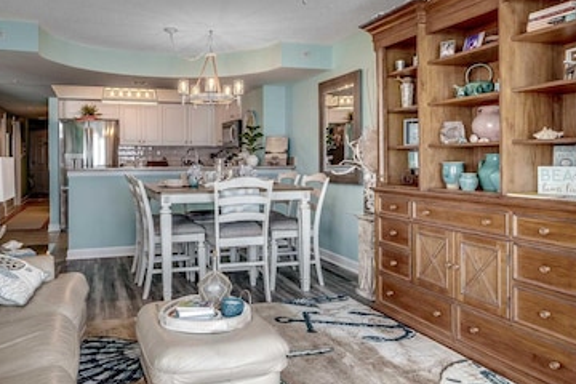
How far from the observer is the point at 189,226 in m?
4.34

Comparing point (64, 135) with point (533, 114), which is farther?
point (64, 135)

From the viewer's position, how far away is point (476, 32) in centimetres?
353

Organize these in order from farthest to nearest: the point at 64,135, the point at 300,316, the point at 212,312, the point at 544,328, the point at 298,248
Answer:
the point at 64,135, the point at 298,248, the point at 300,316, the point at 544,328, the point at 212,312

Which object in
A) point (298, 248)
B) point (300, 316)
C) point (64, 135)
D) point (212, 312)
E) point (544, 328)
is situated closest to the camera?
point (212, 312)

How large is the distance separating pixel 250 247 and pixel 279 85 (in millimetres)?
3001

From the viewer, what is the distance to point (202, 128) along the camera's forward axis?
28.2ft

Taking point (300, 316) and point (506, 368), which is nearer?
point (506, 368)

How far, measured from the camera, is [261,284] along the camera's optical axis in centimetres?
466

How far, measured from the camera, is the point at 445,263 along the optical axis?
3300 millimetres

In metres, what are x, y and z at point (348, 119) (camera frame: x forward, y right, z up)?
(5.34, 0.64, 0.83)

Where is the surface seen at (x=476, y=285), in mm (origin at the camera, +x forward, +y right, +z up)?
(3078, 1106, -546)

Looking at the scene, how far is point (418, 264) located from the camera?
354cm

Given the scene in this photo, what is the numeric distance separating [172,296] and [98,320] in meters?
0.78

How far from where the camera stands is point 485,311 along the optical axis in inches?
119

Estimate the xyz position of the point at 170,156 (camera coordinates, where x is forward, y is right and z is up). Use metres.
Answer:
(8.65, -2.23, 0.68)

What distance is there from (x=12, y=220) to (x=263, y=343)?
798 centimetres

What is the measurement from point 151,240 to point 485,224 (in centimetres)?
266

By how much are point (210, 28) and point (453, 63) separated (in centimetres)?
242

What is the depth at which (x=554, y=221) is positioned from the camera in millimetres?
2612

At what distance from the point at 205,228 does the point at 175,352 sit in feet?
8.08

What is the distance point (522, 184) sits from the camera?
118 inches

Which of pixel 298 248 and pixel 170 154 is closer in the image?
pixel 298 248
